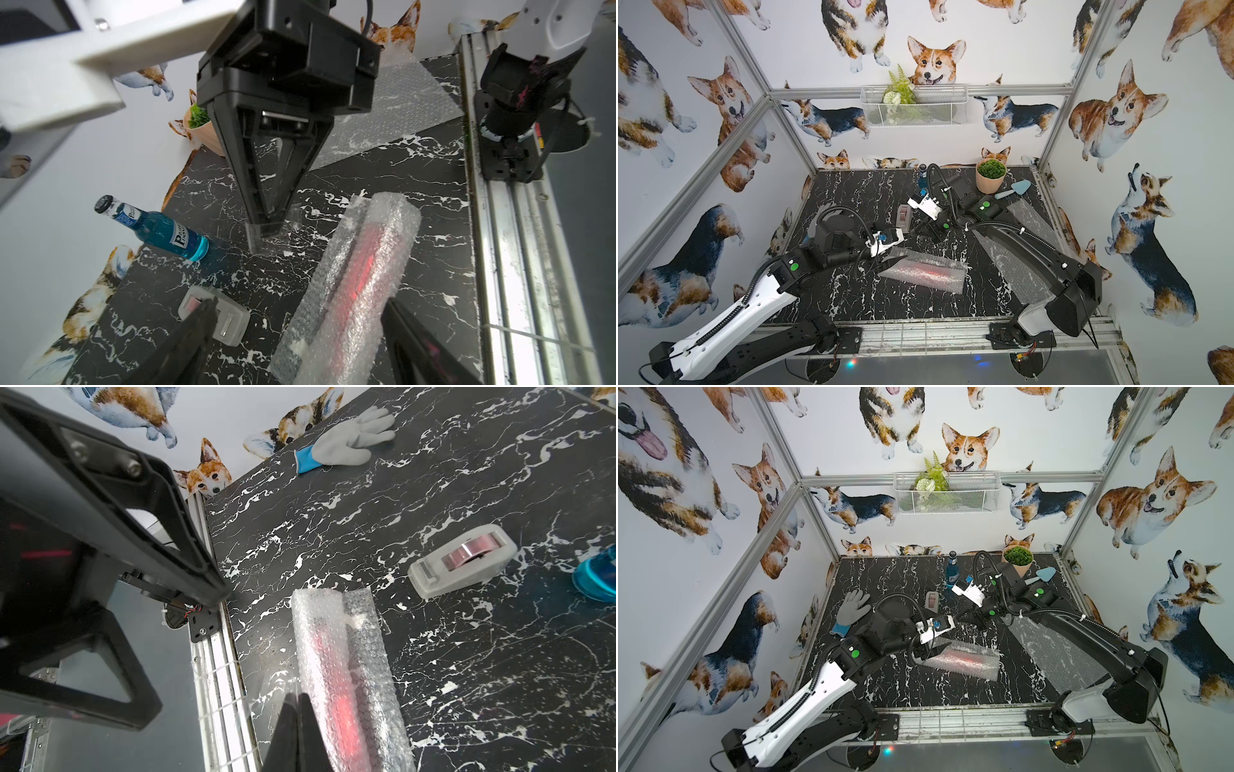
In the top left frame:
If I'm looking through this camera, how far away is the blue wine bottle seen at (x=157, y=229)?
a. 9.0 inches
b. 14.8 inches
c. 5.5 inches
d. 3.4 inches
b. 14.8 inches
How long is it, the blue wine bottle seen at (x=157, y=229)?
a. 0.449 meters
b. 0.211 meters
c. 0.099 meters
b. 0.211 meters
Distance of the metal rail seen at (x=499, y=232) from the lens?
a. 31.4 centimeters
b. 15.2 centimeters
a. 31.4 centimeters
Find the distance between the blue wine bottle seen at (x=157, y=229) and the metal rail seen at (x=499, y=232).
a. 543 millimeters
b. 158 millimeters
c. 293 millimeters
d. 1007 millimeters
a. 543 millimeters
